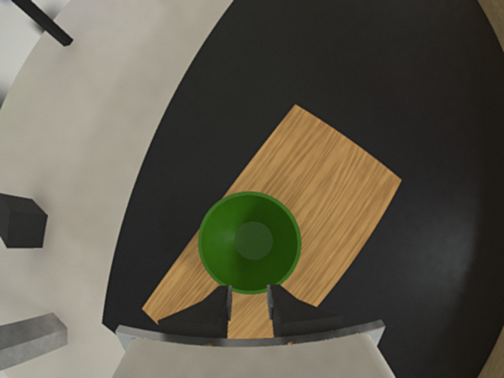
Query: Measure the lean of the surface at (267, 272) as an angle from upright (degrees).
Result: 35°.
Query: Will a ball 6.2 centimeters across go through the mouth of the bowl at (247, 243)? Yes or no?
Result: Yes.
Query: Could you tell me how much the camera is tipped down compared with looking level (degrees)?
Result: 78°.
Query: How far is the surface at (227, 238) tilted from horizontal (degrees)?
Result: 48°.
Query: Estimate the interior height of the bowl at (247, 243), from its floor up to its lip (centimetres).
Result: 5.1 centimeters.
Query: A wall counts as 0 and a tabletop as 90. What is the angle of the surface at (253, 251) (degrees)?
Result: 90°.
